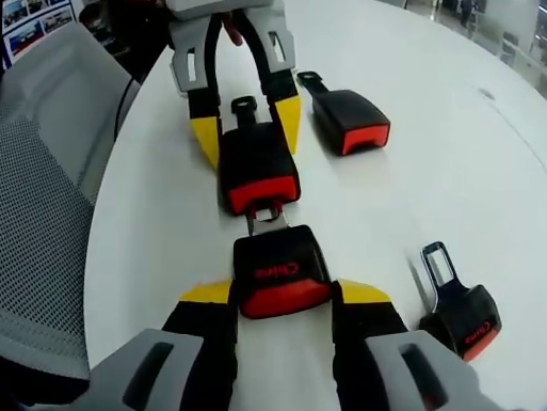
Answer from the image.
more distant of the point at x=238, y=114 / the point at x=369, y=269: point at x=238, y=114
direct distance the point at x=238, y=114–the point at x=121, y=291 (cm): 19.1
the point at x=347, y=125 depth estimate (cm): 16.5
viewer distance to the point at x=213, y=187 (cm): 17.5
the point at x=309, y=348 camera depth (cm): 10.9
